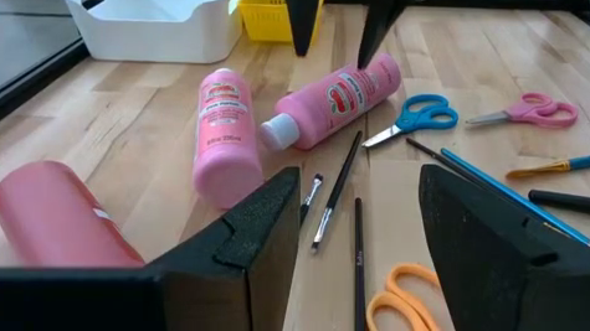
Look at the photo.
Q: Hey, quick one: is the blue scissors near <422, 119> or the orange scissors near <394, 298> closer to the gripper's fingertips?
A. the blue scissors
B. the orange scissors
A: B. the orange scissors
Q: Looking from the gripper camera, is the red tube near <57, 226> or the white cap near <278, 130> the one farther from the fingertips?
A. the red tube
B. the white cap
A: B. the white cap
